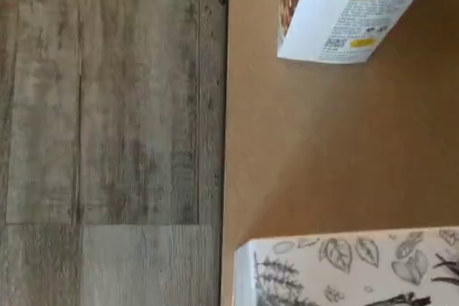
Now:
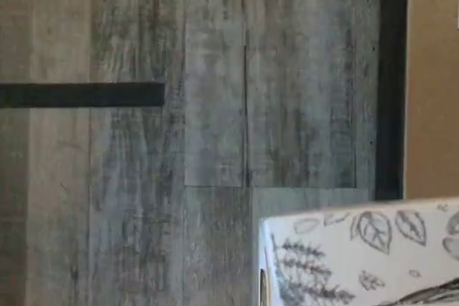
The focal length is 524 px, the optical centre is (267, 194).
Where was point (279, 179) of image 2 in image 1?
[114, 215]
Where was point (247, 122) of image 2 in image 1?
[80, 155]
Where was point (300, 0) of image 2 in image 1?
[141, 31]
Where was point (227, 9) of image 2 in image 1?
[62, 38]
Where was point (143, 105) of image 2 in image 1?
out of view
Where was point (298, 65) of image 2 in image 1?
[137, 96]
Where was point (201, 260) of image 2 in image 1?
[21, 305]
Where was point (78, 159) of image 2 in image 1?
out of view
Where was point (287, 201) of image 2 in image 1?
[122, 239]
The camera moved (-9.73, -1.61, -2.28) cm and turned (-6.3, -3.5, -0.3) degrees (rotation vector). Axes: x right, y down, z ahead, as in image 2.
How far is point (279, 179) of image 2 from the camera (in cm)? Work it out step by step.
Same point in image 1: (114, 215)
Lens distortion: small
Without the rotation = (114, 215) rotated by (6.3, 3.5, 0.3) degrees = (148, 157)
Disparity in x = 148 - 279 = -131 px
Pixels from centre = 148 - 267 = -119 px
Depth = (focal length · move right - pixels from centre · move ahead) / disparity = (524 · (-9.73) - (-119) · (-2.28)) / (-131) = (-5098.52 - 271.32) / (-131) = -5369.84 / (-131) = 41.0 cm
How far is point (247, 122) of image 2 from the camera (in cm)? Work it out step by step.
Same point in image 1: (80, 155)
Lens distortion: small
Without the rotation = (80, 155) rotated by (6.3, 3.5, 0.3) degrees = (113, 97)
Disparity in x = 113 - 247 = -134 px
Pixels from centre = 113 - 267 = -154 px
Depth = (focal length · move right - pixels from centre · move ahead) / disparity = (524 · (-9.73) - (-154) · (-2.28)) / (-134) = (-5098.52 - 351.12) / (-134) = -5449.64 / (-134) = 40.7 cm
